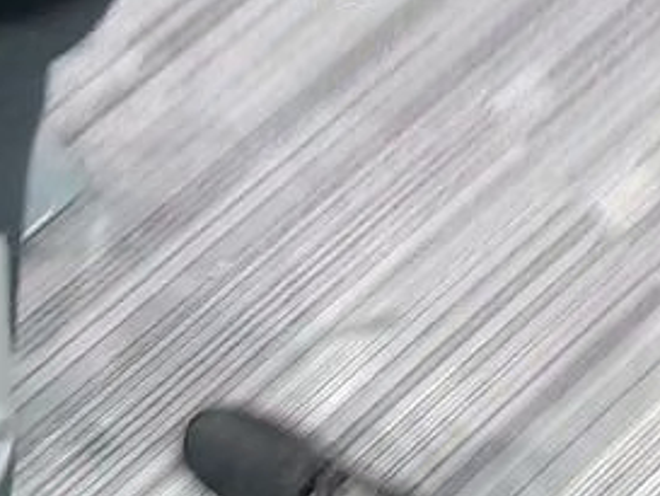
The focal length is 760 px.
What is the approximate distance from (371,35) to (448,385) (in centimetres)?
27.5

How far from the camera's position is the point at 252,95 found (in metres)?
0.589

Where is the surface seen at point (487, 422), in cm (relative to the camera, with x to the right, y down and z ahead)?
(10.5, 11.5, 52.7)

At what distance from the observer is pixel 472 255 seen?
0.548 m

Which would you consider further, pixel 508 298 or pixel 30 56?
pixel 508 298

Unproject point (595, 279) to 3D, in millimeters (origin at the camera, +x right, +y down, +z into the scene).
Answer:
(185, 21, 540)

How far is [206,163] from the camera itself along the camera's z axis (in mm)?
580

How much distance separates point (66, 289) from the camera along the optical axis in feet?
1.859

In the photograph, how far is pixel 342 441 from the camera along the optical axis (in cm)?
52.9

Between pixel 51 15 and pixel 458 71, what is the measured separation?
54.5 cm

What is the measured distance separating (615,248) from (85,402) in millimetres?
391

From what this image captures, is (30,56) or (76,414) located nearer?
(30,56)

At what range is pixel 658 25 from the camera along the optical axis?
0.573 metres

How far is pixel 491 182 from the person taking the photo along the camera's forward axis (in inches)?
21.96

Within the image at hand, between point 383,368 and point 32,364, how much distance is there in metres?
0.255

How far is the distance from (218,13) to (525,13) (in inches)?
9.78

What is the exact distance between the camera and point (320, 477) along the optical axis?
516mm

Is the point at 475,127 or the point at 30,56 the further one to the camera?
the point at 475,127

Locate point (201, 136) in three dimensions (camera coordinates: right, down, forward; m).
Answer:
(-0.101, -0.088, 0.585)

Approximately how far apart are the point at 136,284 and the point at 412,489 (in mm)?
241

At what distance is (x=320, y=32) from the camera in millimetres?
597
